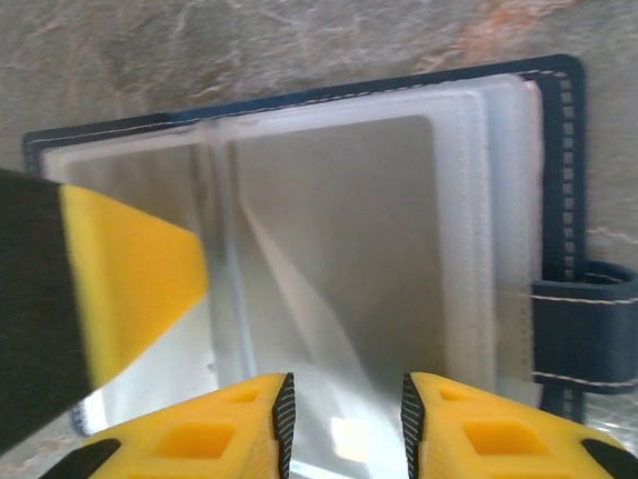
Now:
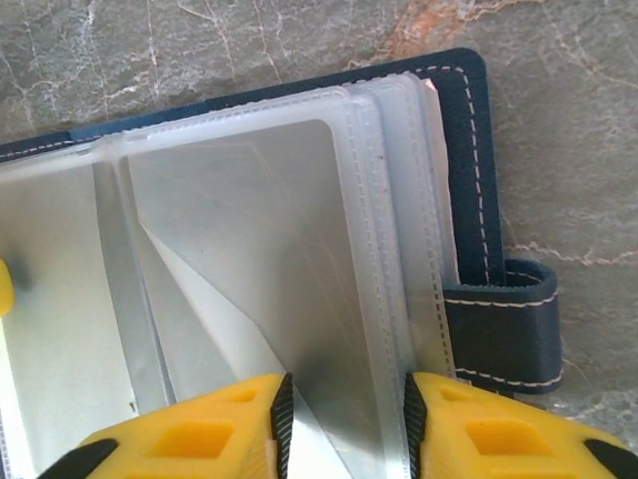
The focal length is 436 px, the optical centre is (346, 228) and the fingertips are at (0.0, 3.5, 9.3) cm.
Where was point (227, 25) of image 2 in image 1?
[306, 27]
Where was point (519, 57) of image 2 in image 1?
[590, 48]
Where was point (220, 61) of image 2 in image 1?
[298, 61]
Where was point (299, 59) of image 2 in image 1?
[374, 56]
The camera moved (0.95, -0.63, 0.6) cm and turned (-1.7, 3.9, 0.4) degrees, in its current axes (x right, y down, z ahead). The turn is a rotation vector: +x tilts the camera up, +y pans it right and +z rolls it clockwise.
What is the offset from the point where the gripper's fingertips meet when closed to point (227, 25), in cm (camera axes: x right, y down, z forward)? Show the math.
Same point in image 1: (306, 27)
Lens distortion: small
Corrected for the turn = (306, 27) rotated by (1.7, -3.9, -0.4) degrees = (274, 10)
Disparity in x = 274 − 227 = 47 px
Pixels from centre = 274 − 346 = -72 px
Depth = (focal length × move right − pixels from centre × move ahead) / disparity = (436 × 0.95 − (-72) × 0.6) / 47 = (414.2 − (-43.2)) / 47 = 457.4 / 47 = 9.7 cm
Right of the camera = (x − centre x) × depth / focal length = (227 − 346) × 9.7 / 436 = -2.6 cm
Down from the camera = (y − centre y) × depth / focal length = (25 − 228) × 9.7 / 436 = -4.5 cm
Offset = (right, down, depth) − fingertips = (-2.6, -4.5, 9.7) − (0.0, 3.5, 9.3) = (-2.6, -8.0, 0.4) cm
Would the fingertips close on that exact spot? no
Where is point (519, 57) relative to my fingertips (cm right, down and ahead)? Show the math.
Same point in image 1: (590, 48)
Lens distortion: small
Corrected for the turn = (590, 48) rotated by (1.7, -3.9, -0.4) degrees = (554, 38)
Disparity in x = 554 − 519 = 35 px
Pixels from centre = 554 − 346 = 208 px
Depth = (focal length × move right − pixels from centre × move ahead) / disparity = (436 × 0.95 − 208 × 0.6) / 35 = (414.2 − 124.8) / 35 = 289.4 / 35 = 8.3 cm
Right of the camera = (x − centre x) × depth / focal length = (519 − 346) × 8.3 / 436 = 3.3 cm
Down from the camera = (y − centre y) × depth / focal length = (57 − 228) × 8.3 / 436 = -3.3 cm
Offset = (right, down, depth) − fingertips = (3.3, -3.3, 8.3) − (0.0, 3.5, 9.3) = (3.3, -6.8, -1.0) cm
Would the fingertips close on that exact spot? no
